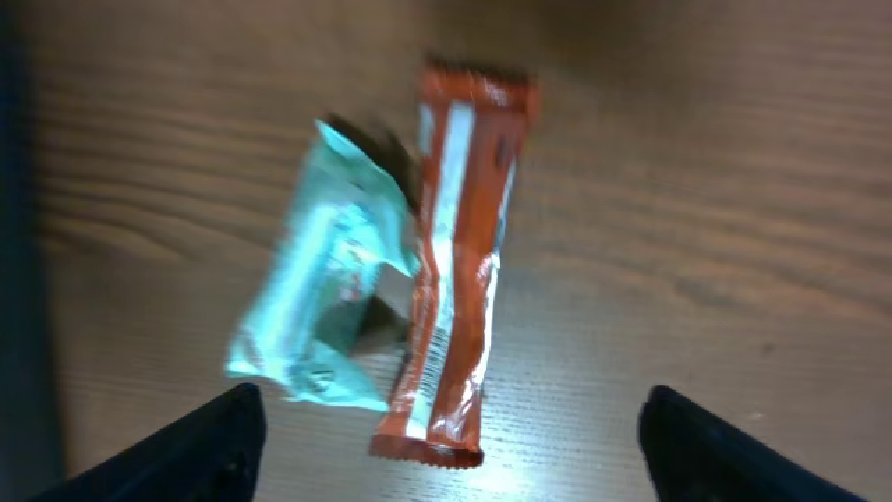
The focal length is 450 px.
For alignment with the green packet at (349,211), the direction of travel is left.
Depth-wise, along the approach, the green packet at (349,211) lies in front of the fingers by 3.5 inches.
